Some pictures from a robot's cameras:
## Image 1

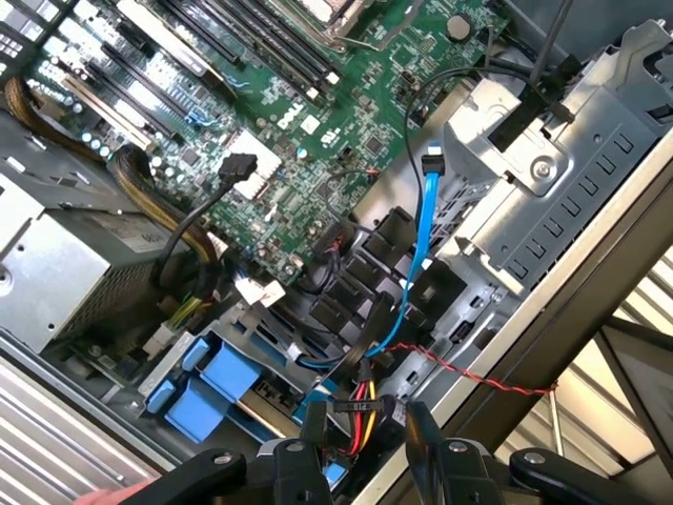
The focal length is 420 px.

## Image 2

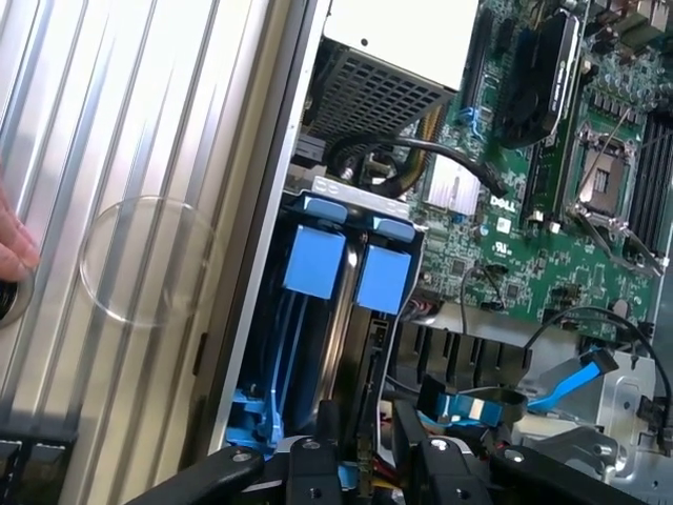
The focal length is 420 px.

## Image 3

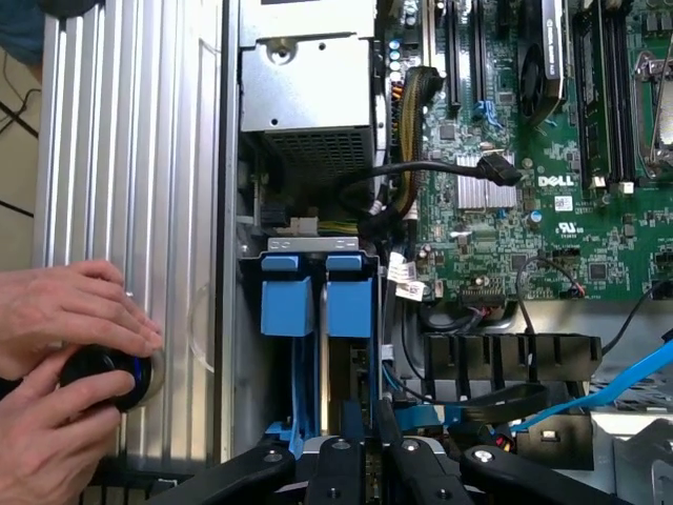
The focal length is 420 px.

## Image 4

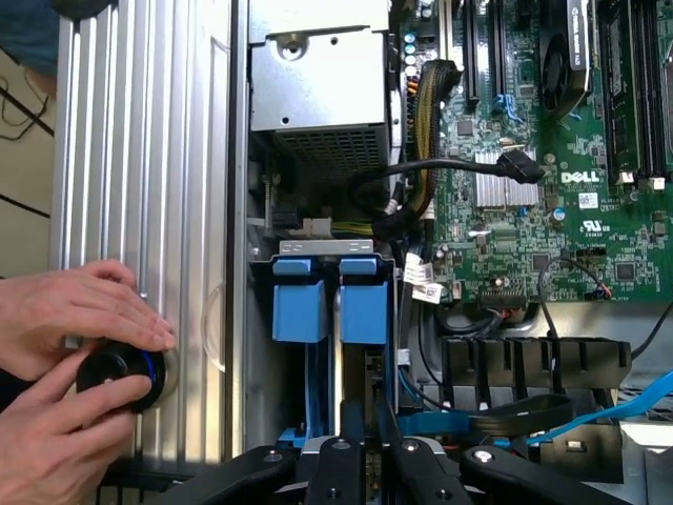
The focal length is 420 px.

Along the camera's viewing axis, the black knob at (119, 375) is 320 mm out.
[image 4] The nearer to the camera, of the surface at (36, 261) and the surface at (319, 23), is the surface at (319, 23).
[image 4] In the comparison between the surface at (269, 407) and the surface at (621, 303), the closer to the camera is the surface at (269, 407).
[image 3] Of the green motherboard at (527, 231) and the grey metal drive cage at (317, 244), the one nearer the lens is the grey metal drive cage.
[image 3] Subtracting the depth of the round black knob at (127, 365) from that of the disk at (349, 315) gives -135 mm.
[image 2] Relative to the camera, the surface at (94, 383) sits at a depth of 288 mm.
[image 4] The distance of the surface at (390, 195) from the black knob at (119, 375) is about 257 mm.
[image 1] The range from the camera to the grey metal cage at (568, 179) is 289 mm.
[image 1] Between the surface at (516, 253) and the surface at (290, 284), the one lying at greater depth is the surface at (290, 284).
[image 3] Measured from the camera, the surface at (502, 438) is 228 mm away.
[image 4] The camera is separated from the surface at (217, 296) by 372 mm.
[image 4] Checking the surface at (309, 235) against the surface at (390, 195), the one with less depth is the surface at (309, 235).
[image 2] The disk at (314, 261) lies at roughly 168 mm from the camera.
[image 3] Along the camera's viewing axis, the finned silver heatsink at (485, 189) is 321 mm out.
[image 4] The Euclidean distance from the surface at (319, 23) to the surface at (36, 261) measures 1580 mm.
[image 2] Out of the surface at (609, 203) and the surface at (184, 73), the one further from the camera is the surface at (609, 203).
